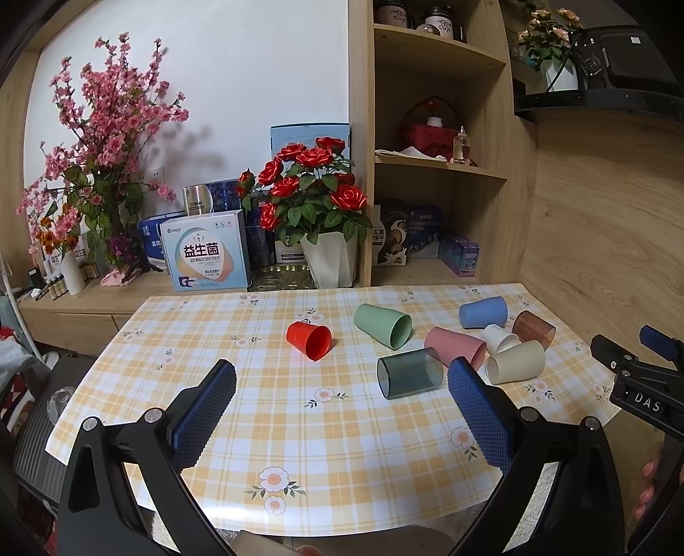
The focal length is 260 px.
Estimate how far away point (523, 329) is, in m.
0.478
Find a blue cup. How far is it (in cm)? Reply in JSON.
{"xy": [487, 311], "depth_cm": 52.0}
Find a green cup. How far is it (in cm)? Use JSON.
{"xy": [388, 325], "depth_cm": 47.5}
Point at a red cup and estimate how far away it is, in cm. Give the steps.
Position in the image: (312, 340)
Edges: (293, 323), (327, 350)
Size in pixels = sqrt((327 - 293)^2 + (350 - 323)^2) = 43 px
Real size: about 8.4 cm
Distance = focal length * real size / size in pixels = 260 * 8.4 / 43 = 50.8 cm
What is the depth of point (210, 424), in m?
0.080
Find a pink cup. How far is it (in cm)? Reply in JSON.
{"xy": [449, 344], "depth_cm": 42.4}
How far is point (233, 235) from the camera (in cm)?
72.0
